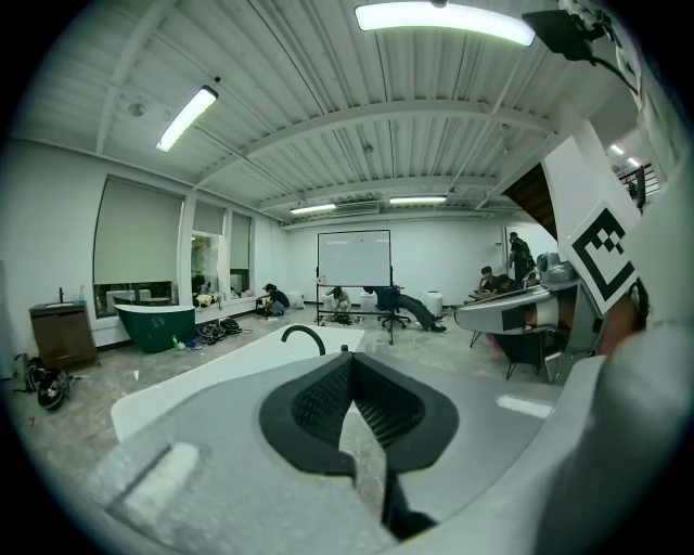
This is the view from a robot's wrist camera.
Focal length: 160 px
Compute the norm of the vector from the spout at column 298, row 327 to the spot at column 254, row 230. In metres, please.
Approximately 3.97 m.
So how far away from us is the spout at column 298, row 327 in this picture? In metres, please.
Approximately 0.59 m.
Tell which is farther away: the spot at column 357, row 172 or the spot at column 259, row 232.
The spot at column 259, row 232.
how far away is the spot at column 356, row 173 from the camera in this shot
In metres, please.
Approximately 2.64 m.
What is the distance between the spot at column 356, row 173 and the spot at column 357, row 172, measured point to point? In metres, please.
Approximately 0.03 m.
